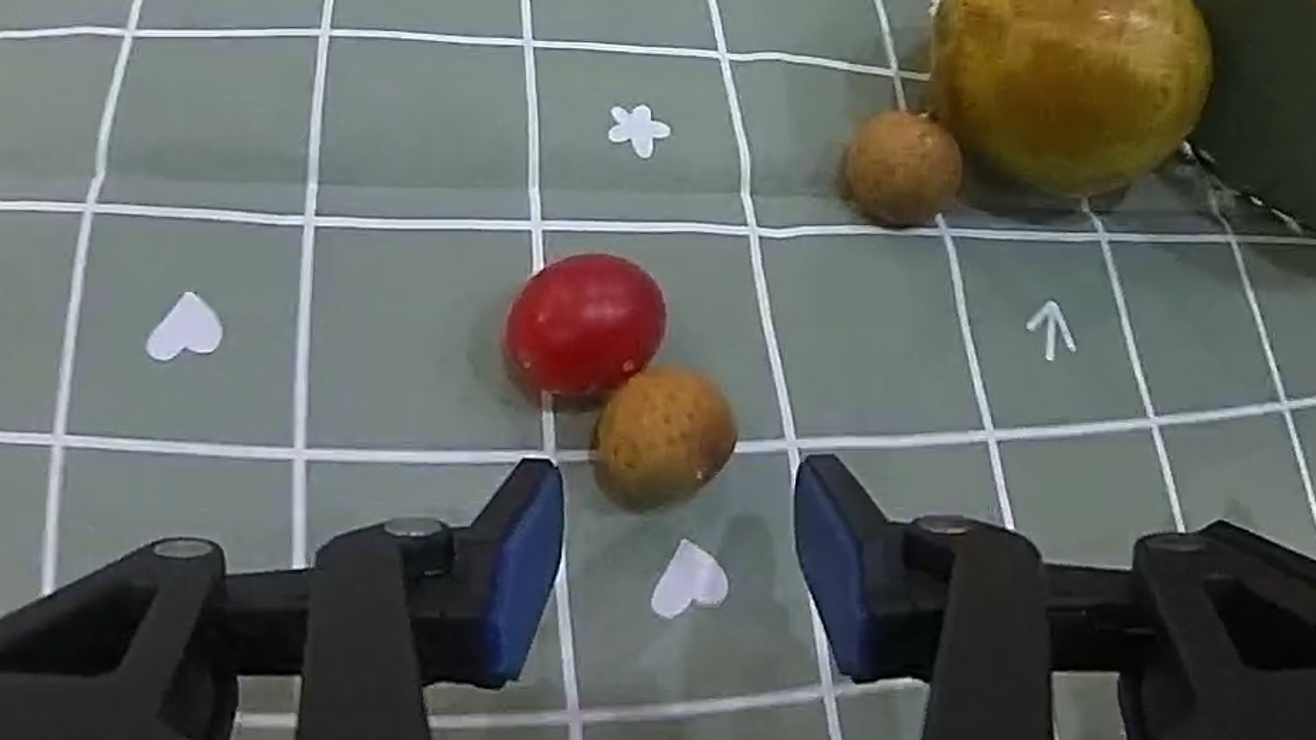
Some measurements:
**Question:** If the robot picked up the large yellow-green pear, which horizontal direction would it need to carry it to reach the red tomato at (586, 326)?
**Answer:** Left

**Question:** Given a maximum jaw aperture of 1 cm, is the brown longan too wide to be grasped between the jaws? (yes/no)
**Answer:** Yes

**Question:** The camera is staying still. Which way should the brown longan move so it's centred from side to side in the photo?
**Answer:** Left

